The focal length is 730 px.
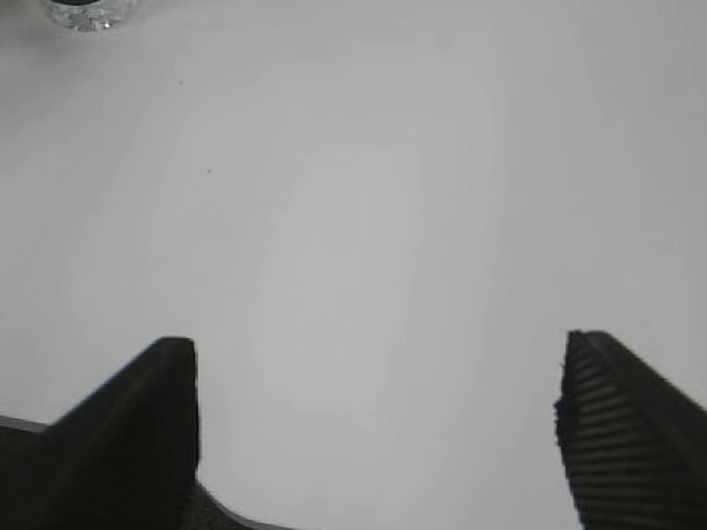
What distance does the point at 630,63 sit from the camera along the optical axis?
509 millimetres

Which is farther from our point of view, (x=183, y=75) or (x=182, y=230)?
(x=183, y=75)

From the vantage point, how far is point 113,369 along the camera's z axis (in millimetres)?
376

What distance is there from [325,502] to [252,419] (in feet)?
0.176

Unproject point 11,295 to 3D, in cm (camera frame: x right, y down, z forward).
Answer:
(-17.9, 1.6, 39.8)

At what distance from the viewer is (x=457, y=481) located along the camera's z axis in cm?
34.7

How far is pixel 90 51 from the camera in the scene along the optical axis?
0.504 metres

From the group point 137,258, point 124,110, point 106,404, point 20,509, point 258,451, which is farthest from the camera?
point 124,110

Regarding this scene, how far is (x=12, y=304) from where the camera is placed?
0.395 m

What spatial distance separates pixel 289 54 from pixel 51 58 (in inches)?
6.21

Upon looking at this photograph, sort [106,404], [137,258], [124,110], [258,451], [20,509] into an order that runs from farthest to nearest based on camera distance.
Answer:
[124,110] → [137,258] → [258,451] → [106,404] → [20,509]

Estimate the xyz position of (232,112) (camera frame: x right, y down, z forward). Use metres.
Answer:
(-0.078, -0.099, 0.475)

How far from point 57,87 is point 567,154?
333 millimetres

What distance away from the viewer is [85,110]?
0.474m

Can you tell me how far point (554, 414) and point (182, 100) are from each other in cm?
30.2

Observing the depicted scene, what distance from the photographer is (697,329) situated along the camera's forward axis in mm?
392

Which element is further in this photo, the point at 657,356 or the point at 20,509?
the point at 657,356

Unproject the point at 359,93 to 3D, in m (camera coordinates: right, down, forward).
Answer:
(0.004, -0.116, 0.488)

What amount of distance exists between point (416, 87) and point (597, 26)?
15.5 cm

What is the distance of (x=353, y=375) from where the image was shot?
0.375 m

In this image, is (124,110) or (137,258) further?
(124,110)

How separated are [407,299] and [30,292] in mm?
200

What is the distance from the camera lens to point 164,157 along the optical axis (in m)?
0.453
